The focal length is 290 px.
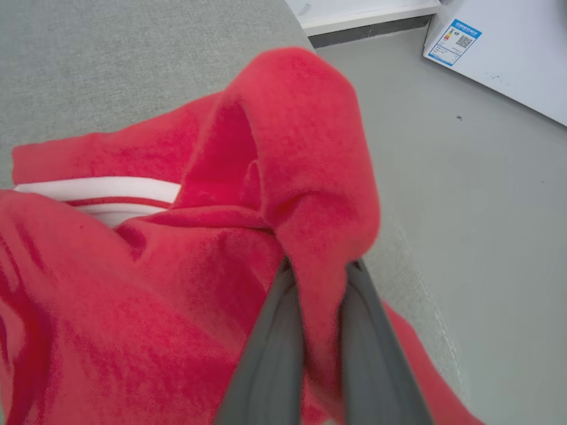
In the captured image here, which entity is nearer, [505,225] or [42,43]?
[42,43]

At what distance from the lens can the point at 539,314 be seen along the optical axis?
0.495m

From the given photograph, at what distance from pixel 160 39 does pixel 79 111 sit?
0.255 feet

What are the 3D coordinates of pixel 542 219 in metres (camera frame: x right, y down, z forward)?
(0.566, 0.017, 0.555)

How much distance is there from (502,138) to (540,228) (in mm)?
223

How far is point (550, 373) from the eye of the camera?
1.524ft

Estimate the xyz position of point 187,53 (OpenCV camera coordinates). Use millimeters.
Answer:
(-69, -116, 214)

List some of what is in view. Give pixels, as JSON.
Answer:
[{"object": "small printed label", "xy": [456, 41]}]

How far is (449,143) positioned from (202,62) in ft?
1.868

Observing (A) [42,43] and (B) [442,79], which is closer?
(A) [42,43]

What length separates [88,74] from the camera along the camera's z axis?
0.198 meters

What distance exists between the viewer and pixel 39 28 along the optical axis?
0.206 metres

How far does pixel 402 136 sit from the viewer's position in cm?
59.2

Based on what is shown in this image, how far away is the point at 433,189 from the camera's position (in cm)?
55.9

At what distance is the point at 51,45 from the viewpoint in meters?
0.202

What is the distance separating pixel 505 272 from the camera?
0.515 metres

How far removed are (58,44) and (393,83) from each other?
0.619 m

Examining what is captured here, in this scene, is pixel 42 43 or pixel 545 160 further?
pixel 545 160
